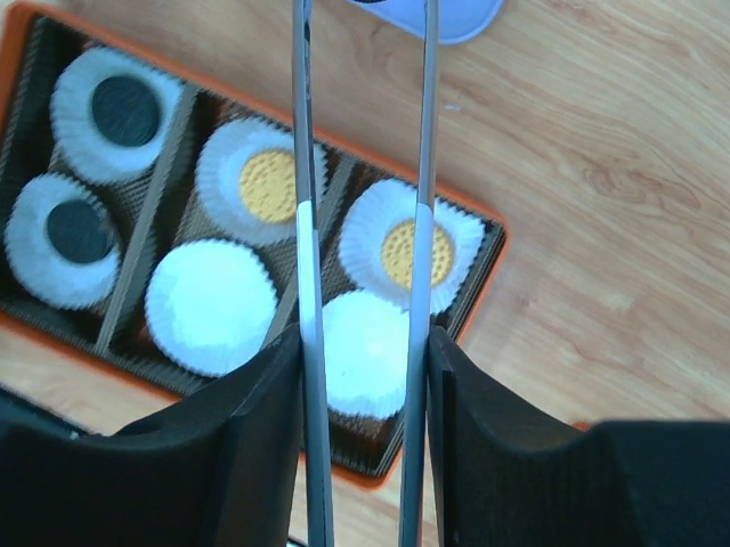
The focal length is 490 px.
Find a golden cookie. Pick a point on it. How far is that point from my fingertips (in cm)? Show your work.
Where the fingertips would meet: pixel (366, 335), depth ≈ 14.9 cm
Golden cookie: pixel (268, 193), depth ≈ 33.0 cm
Ahead = object depth - fingertip depth = 33.0 - 14.9 = 18.1 cm
Right of the fingertips ≈ -7.4 cm
Down from the fingertips ≈ -7.2 cm
Total distance = √(ahead² + right² + down²) = √(18.1² + (-7.4)² + (-7.2)²) = 20.8 cm
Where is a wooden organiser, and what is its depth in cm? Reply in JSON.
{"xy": [100, 335], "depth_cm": 32.5}
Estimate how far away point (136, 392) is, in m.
0.384
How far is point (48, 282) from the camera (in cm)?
35.0
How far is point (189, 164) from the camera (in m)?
0.324
